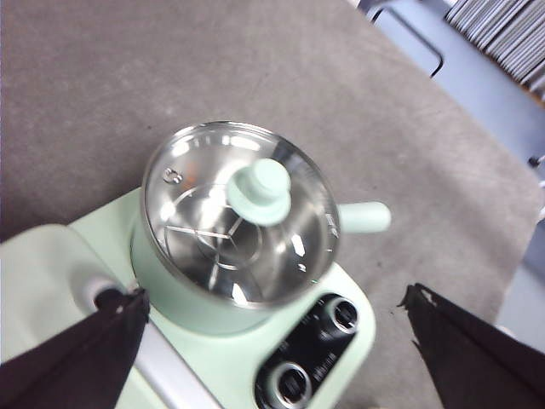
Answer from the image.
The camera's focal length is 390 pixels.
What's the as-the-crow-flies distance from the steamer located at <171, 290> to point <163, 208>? About 5.8 centimeters.
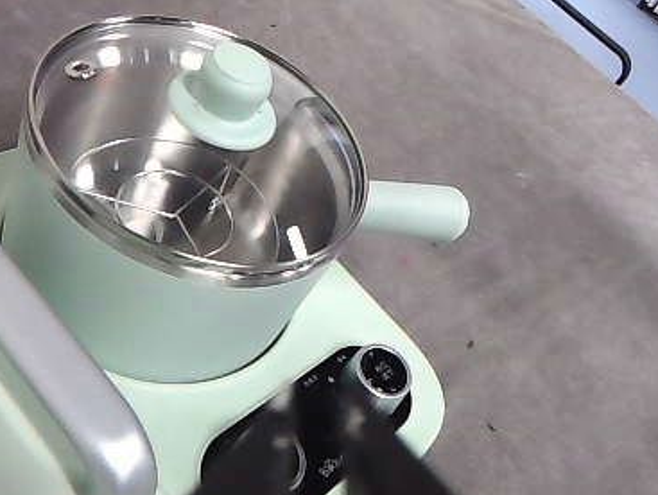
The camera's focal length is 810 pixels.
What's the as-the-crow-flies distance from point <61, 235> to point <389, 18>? About 55.3 centimeters.
